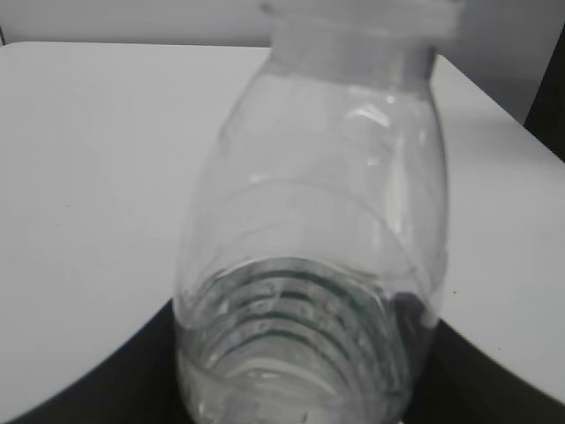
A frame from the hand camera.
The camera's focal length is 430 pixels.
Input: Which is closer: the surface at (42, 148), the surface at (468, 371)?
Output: The surface at (468, 371).
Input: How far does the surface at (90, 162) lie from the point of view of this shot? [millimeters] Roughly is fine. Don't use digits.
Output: Three hundred seventy-five millimetres.
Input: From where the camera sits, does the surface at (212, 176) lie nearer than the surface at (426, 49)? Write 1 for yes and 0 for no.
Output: 1
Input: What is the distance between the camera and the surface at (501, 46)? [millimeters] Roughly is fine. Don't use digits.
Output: Six hundred seventy-three millimetres.
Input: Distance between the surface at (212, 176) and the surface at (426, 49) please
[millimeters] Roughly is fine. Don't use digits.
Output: Four hundred twenty-seven millimetres.
